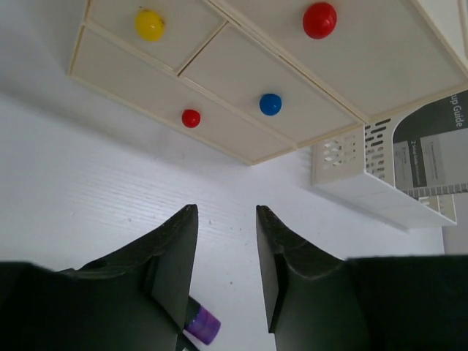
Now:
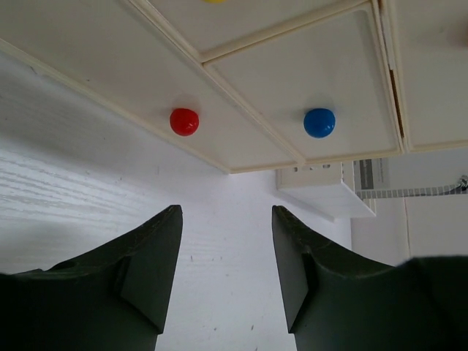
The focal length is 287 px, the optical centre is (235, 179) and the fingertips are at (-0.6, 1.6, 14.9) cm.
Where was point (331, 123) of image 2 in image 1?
[277, 103]
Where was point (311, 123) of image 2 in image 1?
[264, 106]
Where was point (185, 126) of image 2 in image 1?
[191, 121]
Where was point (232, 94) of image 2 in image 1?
[207, 93]
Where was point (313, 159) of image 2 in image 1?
[302, 141]
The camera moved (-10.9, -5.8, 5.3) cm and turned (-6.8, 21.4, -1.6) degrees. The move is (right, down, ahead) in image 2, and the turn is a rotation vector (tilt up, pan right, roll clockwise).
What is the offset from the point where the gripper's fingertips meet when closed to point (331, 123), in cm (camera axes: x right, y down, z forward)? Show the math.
Match in image 1: (277, 103)
Lens distortion: small
Corrected for the turn = (277, 103) rotated by (6.8, -21.4, 1.6) degrees = (171, 63)
Parallax in x = 171 − 331 = -160 px
Pixels from centre = 171 − 235 = -64 px
Depth = (focal length × move right − pixels from centre × move ahead) ÷ parallax = (287 × (-10.9) − (-64) × 5.3) ÷ (-160) = (-3128.3 − (-339.2)) ÷ (-160) = -2789.1 ÷ (-160) = 17.4 cm
Right of the camera = (x − centre x) × depth ÷ focal length = (331 − 235) × 17.4 ÷ 287 = 5.8 cm
Down from the camera = (y − centre y) × depth ÷ focal length = (123 − 179) × 17.4 ÷ 287 = -3.4 cm
Offset = (right, down, depth) − fingertips = (5.8, -3.4, 17.4) − (-0.6, 1.6, 14.9) = (6.4, -5.0, 2.5) cm
Would the fingertips close on that exact spot? no
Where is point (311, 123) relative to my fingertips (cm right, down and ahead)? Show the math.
Match in image 1: (264, 106)
Lens distortion: small
Corrected for the turn = (264, 106) rotated by (6.8, -21.4, 1.6) degrees = (156, 64)
Parallax in x = 156 − 311 = -155 px
Pixels from centre = 156 − 235 = -79 px
Depth = (focal length × move right − pixels from centre × move ahead) ÷ parallax = (287 × (-10.9) − (-79) × 5.3) ÷ (-155) = (-3128.3 − (-418.7)) ÷ (-155) = -2709.6 ÷ (-155) = 17.5 cm
Right of the camera = (x − centre x) × depth ÷ focal length = (311 − 235) × 17.5 ÷ 287 = 4.6 cm
Down from the camera = (y − centre y) × depth ÷ focal length = (123 − 179) × 17.5 ÷ 287 = -3.4 cm
Offset = (right, down, depth) − fingertips = (4.6, -3.4, 17.5) − (-0.6, 1.6, 14.9) = (5.2, -5.0, 2.6) cm
Would the fingertips close on that exact spot? no
